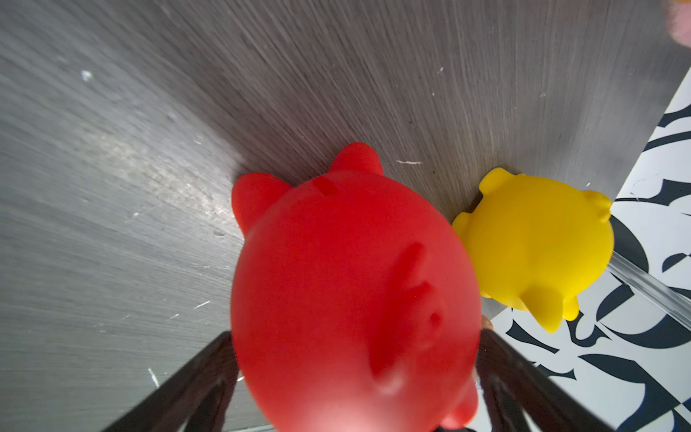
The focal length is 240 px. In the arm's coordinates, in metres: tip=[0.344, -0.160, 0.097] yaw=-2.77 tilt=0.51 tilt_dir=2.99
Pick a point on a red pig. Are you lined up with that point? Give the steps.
Red pig: at (356, 297)
Spot straight below the gripper: (294, 210)
Error right in the image ≈ 0.001 m
Error up in the image ≈ 0.035 m (measured parallel to the ground, though from here the point appears below the landing spot)
Image right, in the arm's axes = (cos(yaw), sin(yaw)) = (cos(-2.77), sin(-2.77)) = (-0.932, -0.363)
Image up, in the arm's axes = (-sin(yaw), cos(yaw)) = (0.363, -0.932)
Move = error right × image right + error up × image up = 0.001 × (-0.932, -0.363) + 0.035 × (0.363, -0.932) = (0.012, -0.033) m
New position = tip + move = (0.344, -0.160) + (0.012, -0.033) = (0.356, -0.193) m
Length of the move = √(0.012² + (-0.033)²) = 0.035 m
Lined up (within 0.02 m)? 0.035 ≥ 0.02, so no
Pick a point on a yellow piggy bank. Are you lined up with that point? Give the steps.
Yellow piggy bank: at (536, 234)
Spot straight below the gripper: (294, 210)
Error right in the image ≈ 0.161 m
Error up in the image ≈ -0.033 m
Image right, in the arm's axes = (cos(yaw), sin(yaw)) = (cos(-2.77), sin(-2.77)) = (-0.932, -0.363)
Image up, in the arm's axes = (-sin(yaw), cos(yaw)) = (0.363, -0.932)
Move = error right × image right + error up × image up = 0.161 × (-0.932, -0.363) + (-0.033) × (0.363, -0.932) = (-0.162, -0.028) m
New position = tip + move = (0.344, -0.160) + (-0.162, -0.028) = (0.182, -0.188) m
Length of the move = √((-0.162)² + (-0.028)²) = 0.164 m
Lined up (within 0.02 m)? 0.164 ≥ 0.02, so no
